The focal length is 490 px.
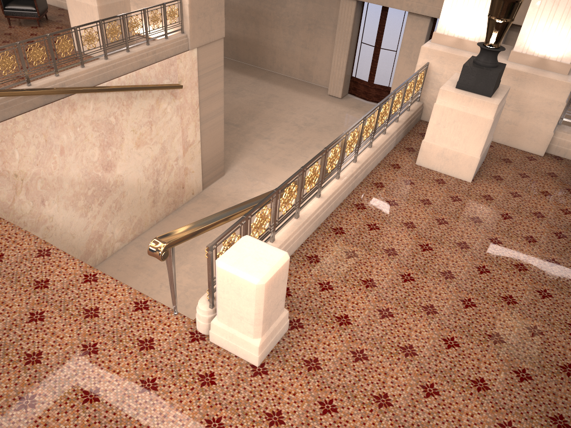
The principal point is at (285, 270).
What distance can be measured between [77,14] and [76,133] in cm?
207

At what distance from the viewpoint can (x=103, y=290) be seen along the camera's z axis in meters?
4.07

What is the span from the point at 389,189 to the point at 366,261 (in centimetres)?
138

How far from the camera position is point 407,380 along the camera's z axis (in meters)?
3.64

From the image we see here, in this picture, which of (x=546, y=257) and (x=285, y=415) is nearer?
(x=285, y=415)

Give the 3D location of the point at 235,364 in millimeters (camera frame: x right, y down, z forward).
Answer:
(-368, 692, 3621)

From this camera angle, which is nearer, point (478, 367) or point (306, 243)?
point (478, 367)

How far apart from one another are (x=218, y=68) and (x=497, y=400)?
811cm

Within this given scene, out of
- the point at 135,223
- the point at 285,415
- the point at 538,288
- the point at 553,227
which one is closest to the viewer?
the point at 285,415

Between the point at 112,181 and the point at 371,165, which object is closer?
the point at 371,165

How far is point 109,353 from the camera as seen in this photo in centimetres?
360

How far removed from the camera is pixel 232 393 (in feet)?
11.3

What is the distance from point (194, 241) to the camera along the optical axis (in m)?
9.34

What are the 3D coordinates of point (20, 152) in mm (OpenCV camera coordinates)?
(-3486, -1547, 6472)

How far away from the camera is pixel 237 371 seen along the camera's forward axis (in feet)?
11.7

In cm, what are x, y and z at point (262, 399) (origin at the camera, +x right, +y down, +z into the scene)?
(-16, 90, 342)

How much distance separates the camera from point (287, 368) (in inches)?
143

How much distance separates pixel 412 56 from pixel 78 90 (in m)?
9.76

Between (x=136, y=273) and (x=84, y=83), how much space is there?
10.4 feet

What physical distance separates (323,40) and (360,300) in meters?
12.8

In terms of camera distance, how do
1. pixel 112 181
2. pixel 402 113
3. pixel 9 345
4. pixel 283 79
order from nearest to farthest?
1. pixel 9 345
2. pixel 402 113
3. pixel 112 181
4. pixel 283 79

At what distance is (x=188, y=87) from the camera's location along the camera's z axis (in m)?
8.87

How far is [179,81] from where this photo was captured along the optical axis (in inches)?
339
